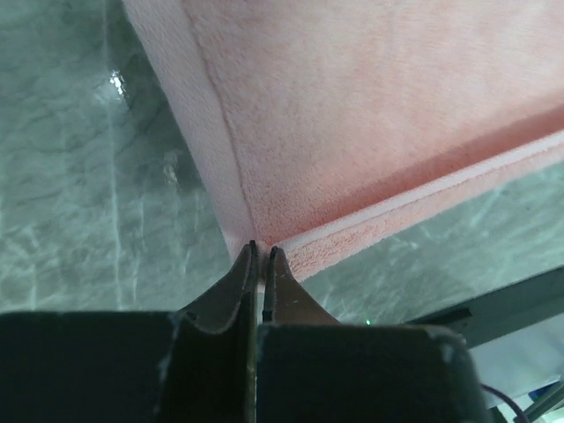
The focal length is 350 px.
Need depth of point <132, 250> from the camera. Reply in plain English. Answer: Around 178 mm.
what is distance of point <422, 390> to the camera
Reply in plain English. Answer: Maybe 30 mm.
Tell me the distance between the camera and point <458, 408>. Reply in plain English. Answer: It's roughly 29 mm from the lens.
depth from camera for point <495, 206>
Reply in plain English. Answer: Point <495, 206> sits about 244 mm away.
